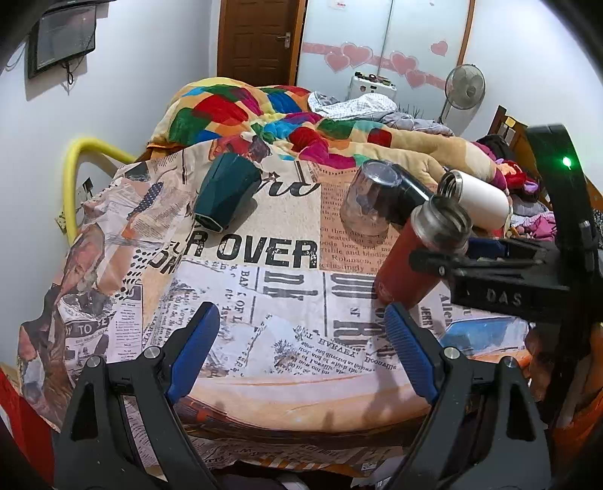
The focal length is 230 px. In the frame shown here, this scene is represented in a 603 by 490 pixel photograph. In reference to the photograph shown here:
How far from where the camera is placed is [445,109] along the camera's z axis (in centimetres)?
146.9

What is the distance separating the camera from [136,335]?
218 mm

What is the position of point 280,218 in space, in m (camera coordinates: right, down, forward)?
(-0.029, -0.034, 0.316)

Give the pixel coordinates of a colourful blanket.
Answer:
(286,113)

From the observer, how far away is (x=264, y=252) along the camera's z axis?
0.28 metres

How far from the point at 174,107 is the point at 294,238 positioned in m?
0.71

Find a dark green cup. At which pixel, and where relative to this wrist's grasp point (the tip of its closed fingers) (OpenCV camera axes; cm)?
[226, 196], offset (-9.0, -9.0, 13.2)

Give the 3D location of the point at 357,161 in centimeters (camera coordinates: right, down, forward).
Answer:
(15.6, -23.1, 62.3)

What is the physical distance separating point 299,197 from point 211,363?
0.26 m

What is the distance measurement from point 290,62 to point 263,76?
28.50 inches

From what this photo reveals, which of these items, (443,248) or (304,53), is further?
(304,53)

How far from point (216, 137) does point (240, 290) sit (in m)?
0.47

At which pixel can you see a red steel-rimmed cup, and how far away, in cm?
(400, 274), 19.8 cm

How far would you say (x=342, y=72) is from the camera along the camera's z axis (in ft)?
5.33

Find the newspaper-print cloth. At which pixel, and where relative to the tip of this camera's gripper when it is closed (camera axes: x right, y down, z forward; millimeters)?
(264, 287), offset (-41, 13, 115)

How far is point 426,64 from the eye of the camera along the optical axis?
1421 millimetres

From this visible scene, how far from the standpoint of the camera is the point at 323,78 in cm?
168.1

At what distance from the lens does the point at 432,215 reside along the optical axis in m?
0.16

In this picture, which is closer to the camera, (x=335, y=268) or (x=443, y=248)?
(x=443, y=248)

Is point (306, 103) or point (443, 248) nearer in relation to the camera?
point (443, 248)

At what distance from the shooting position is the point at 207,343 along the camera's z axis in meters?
0.09
